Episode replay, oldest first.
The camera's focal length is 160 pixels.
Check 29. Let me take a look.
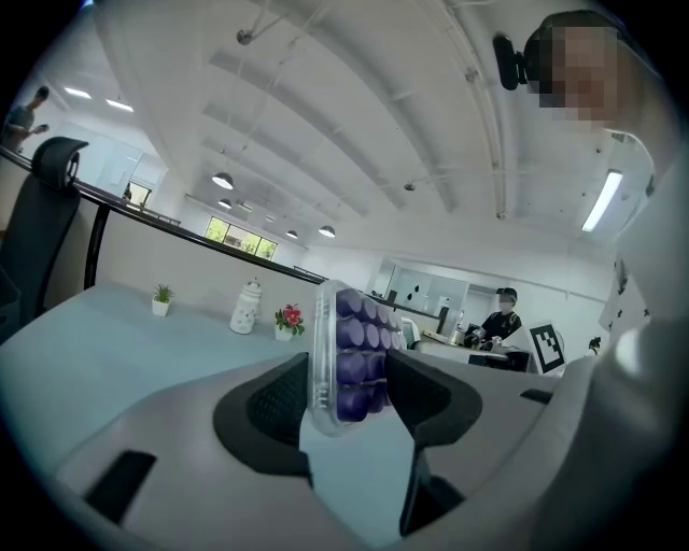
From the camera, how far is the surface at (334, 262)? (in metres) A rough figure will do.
5.8

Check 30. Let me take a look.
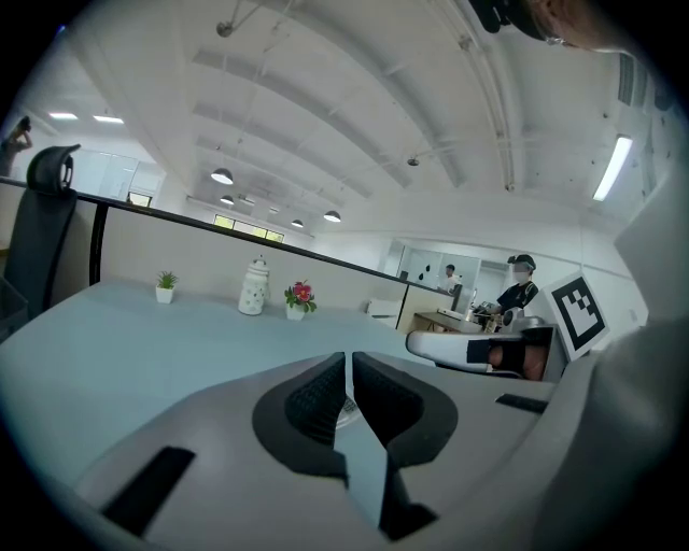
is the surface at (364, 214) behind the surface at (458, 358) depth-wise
Yes

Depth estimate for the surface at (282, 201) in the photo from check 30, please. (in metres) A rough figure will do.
5.5

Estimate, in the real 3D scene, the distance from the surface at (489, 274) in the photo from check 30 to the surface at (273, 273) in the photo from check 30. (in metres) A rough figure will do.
6.1

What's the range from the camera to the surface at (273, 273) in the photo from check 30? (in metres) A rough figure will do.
0.6

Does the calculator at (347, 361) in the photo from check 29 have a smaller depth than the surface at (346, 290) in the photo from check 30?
Yes

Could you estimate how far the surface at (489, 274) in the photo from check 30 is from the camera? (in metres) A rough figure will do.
4.2

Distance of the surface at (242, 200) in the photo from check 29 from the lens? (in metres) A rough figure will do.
5.0

